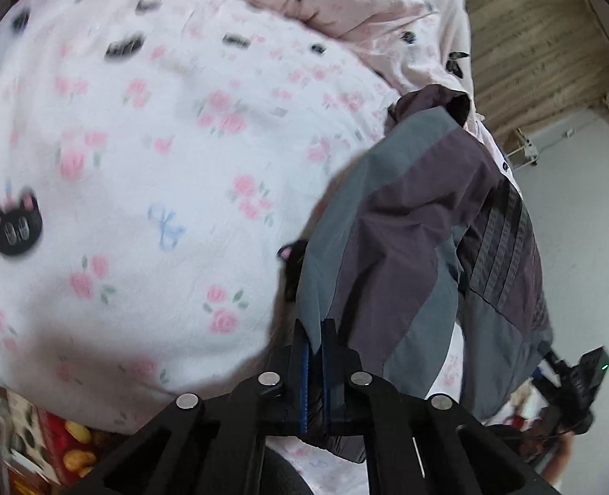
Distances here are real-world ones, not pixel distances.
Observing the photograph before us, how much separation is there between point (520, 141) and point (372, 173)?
7.402ft

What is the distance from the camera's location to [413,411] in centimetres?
6.7

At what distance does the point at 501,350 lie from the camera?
18.9cm

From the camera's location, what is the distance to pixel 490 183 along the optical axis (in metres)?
0.214

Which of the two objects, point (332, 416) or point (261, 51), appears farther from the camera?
point (261, 51)

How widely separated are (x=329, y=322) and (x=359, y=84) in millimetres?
402

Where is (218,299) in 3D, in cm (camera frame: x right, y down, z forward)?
(-3.9, 2.3, 11.3)

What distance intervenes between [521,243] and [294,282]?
0.252m

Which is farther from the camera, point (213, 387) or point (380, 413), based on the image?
point (213, 387)

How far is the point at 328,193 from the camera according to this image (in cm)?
18.3

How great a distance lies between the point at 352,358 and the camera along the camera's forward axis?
94 millimetres

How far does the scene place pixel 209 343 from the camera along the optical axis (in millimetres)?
108

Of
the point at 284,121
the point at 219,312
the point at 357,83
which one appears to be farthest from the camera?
the point at 357,83

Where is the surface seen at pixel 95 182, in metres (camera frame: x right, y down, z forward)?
(-0.092, -0.030, 0.086)

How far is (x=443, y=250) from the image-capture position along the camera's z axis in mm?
212

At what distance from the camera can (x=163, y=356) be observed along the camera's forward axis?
0.318ft

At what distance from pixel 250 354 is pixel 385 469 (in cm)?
9.0

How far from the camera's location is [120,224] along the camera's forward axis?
0.299 feet

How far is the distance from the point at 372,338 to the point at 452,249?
12.8 cm

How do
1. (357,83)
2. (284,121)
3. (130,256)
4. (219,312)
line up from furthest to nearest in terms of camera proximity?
1. (357,83)
2. (284,121)
3. (219,312)
4. (130,256)

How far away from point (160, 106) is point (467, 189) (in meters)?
0.263

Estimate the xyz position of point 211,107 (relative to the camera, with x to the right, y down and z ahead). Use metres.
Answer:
(-0.063, -0.095, 0.152)

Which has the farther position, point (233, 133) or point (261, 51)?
point (261, 51)
